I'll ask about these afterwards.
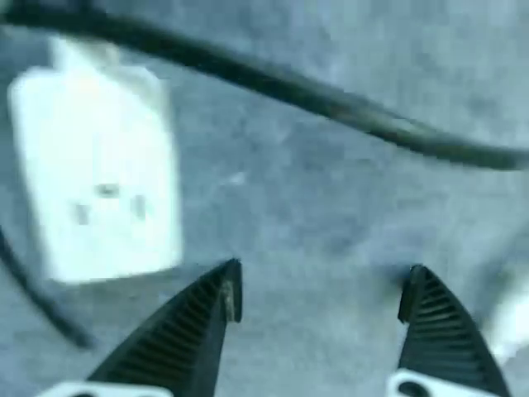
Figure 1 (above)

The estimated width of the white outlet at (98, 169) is 4.4 cm.
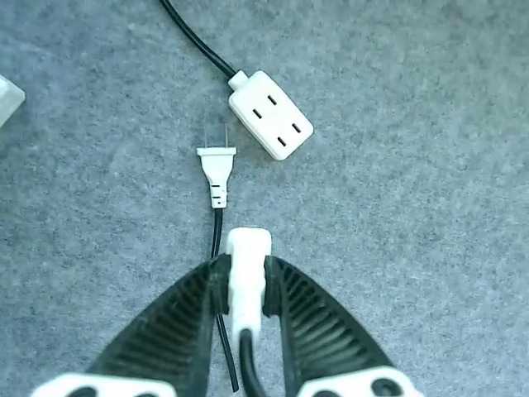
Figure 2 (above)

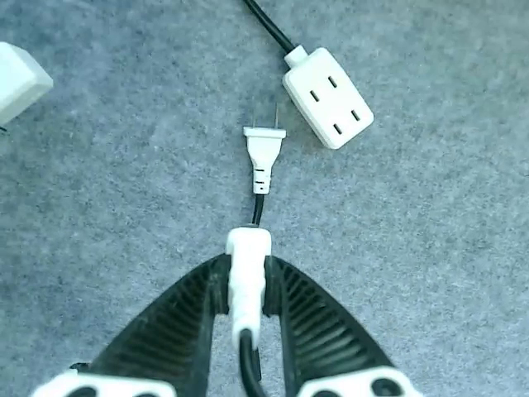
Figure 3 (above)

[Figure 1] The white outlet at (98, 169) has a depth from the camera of 10.7 cm.
